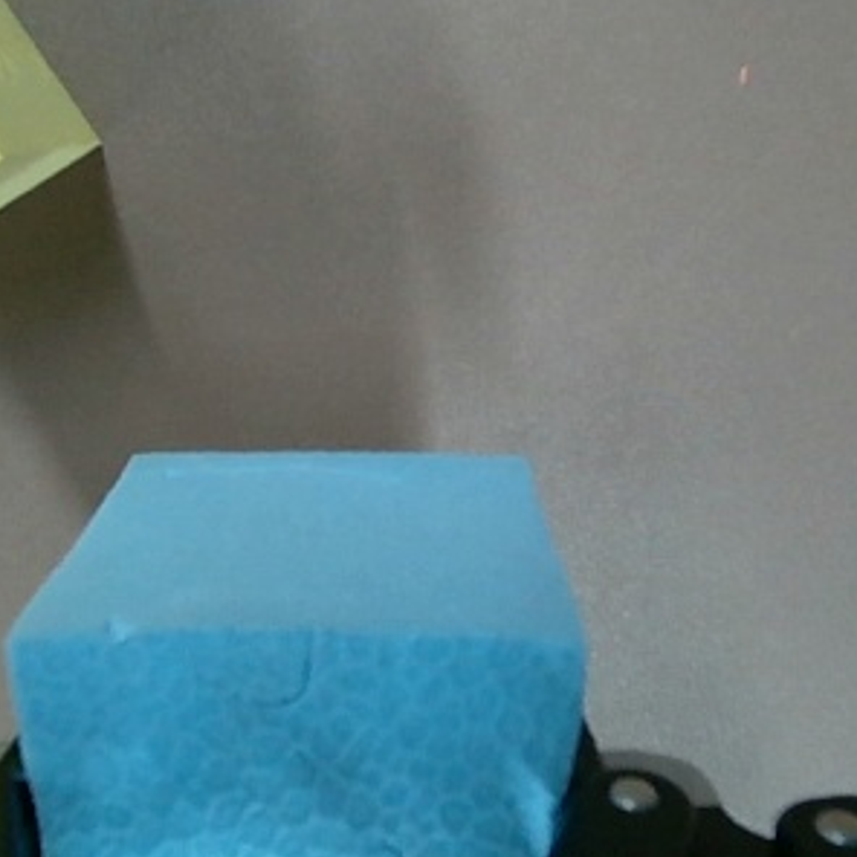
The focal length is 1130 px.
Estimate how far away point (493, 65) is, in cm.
20.7
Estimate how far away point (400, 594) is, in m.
0.123
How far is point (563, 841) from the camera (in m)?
0.107
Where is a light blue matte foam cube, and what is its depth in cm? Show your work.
Position in the image: (296, 670)
Edge pixels: (21, 722), (580, 722)
Apparent size = 580 - 21 = 559 px
Physical size ~ 5.8 cm
Distance from the camera = focal length * physical size / apparent size = 1130 * 5.8 / 559 = 11.7 cm
